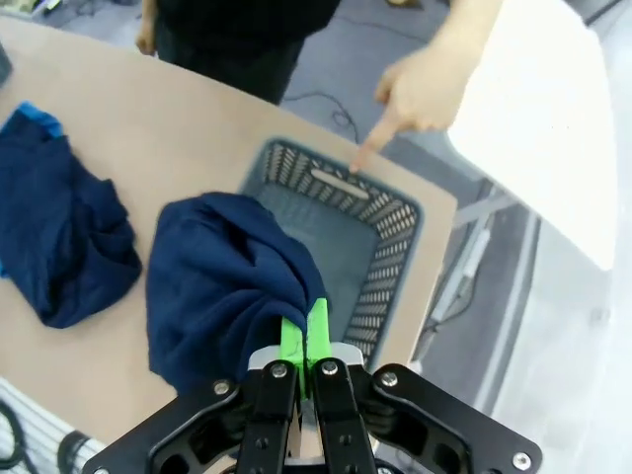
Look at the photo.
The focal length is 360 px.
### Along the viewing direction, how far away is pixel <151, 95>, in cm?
51.6cm

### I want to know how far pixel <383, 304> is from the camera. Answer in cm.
42.8cm

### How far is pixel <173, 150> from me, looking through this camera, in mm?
508mm

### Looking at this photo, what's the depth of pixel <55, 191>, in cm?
39.1cm

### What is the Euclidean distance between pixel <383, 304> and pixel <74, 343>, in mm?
434mm

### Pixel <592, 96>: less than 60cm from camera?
no

